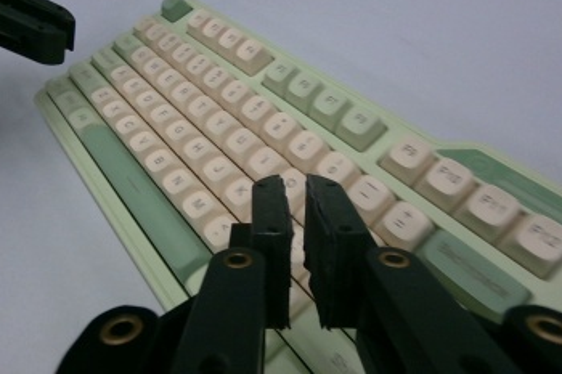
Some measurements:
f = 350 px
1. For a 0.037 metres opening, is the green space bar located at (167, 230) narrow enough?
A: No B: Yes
B
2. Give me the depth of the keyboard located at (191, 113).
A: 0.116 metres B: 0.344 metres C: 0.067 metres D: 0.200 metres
D
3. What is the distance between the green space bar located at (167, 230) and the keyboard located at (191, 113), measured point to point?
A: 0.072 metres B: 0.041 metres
A
